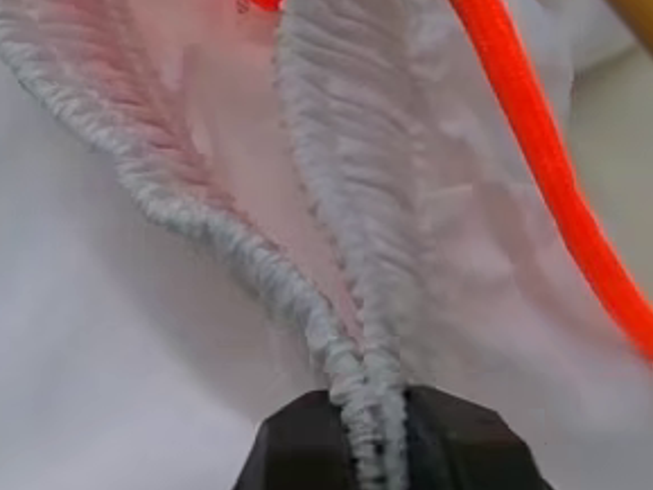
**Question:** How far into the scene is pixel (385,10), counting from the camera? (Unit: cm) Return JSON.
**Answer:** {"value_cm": 11.4}

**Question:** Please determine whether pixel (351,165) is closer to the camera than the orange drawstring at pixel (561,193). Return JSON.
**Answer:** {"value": true}

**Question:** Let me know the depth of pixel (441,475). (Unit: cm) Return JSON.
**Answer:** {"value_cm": 7.2}

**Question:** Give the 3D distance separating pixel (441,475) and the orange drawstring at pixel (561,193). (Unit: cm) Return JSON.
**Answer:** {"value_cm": 6.2}

